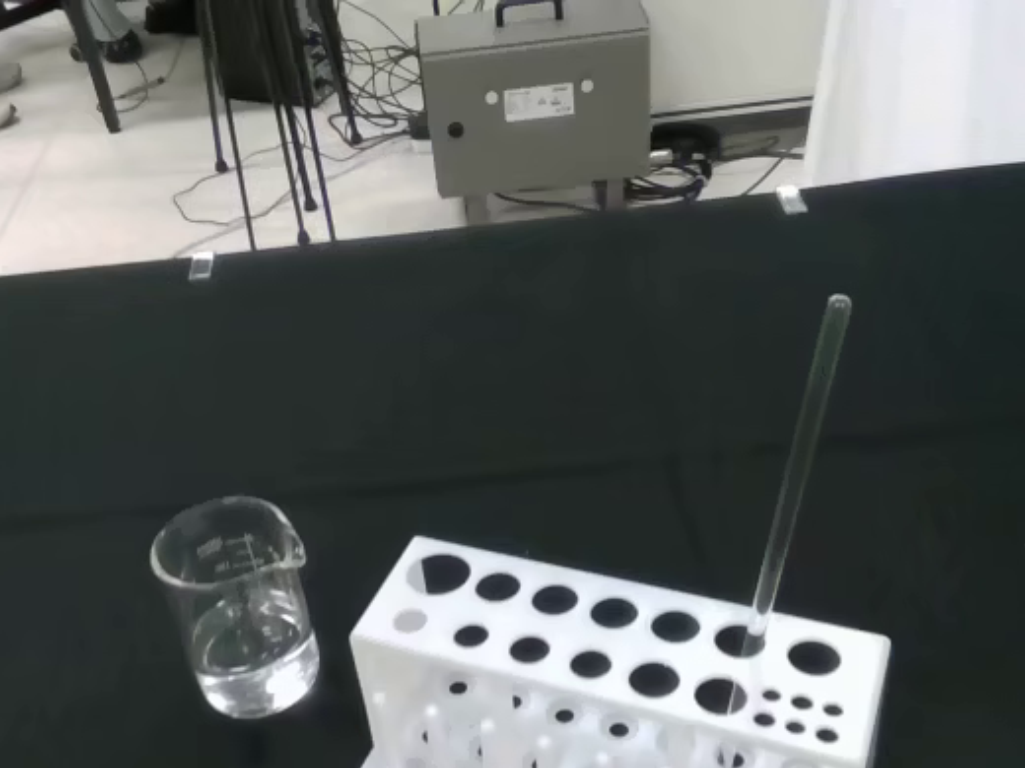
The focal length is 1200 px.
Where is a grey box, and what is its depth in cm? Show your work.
Pixel: (533, 99)
Endpoints: (426, 111), (649, 83)
Span in the image = sqrt((649 - 426)^2 + (111 - 83)^2) = 225 px
Physical span: about 43.6 cm
Depth = focal length * physical span / span in the image = 1200 * 43.6 / 225 = 232.5 cm
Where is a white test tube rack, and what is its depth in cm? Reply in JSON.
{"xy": [621, 741], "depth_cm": 51.3}
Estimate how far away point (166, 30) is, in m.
3.629
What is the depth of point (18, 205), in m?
2.853
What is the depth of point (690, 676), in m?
0.510
